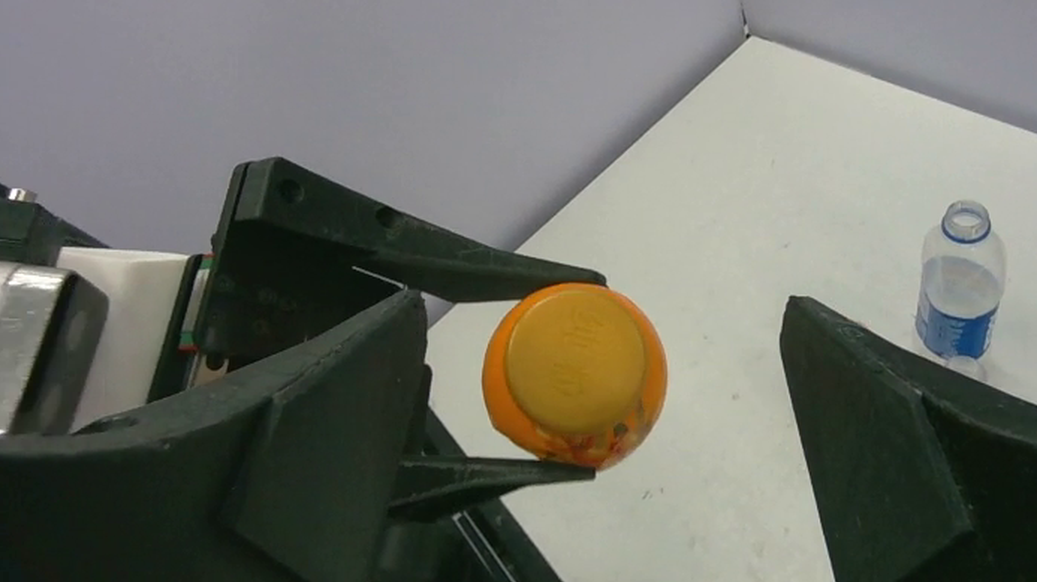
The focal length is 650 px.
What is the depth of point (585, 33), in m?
0.809
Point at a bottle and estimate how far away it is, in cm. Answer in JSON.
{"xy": [965, 255], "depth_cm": 45.5}
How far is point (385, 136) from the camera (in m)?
0.696
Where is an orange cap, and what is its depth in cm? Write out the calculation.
Pixel: (573, 365)
Edges: (487, 356), (665, 389)
Size in pixels = sqrt((665 - 487)^2 + (389 - 356)^2) = 181 px
True size: about 6.0 cm
Distance from the camera = focal length * true size / size in pixels = 650 * 6.0 / 181 = 21.5 cm
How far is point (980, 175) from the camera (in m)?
0.726
